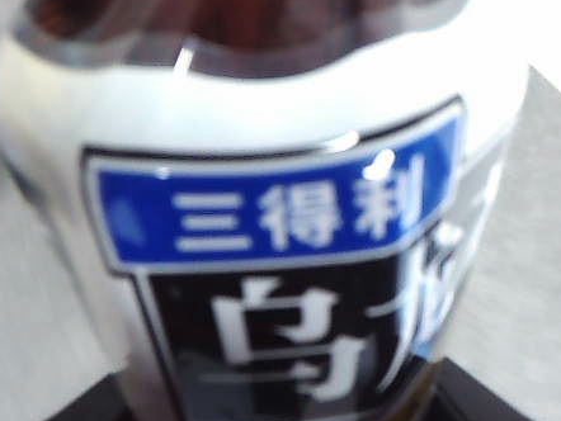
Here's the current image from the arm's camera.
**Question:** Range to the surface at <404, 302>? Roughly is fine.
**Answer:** 9 in

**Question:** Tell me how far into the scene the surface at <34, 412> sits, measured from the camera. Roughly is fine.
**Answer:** 10 in

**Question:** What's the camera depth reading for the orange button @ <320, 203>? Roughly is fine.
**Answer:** orange button not found

